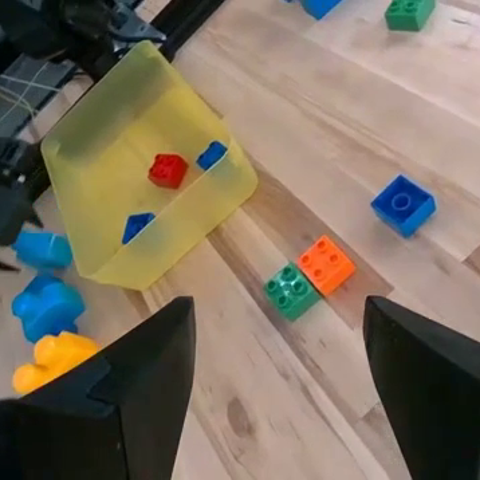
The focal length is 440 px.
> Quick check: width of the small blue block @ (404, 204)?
0.037 m
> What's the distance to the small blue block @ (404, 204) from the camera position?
0.324 m
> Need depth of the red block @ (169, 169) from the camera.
0.473 m
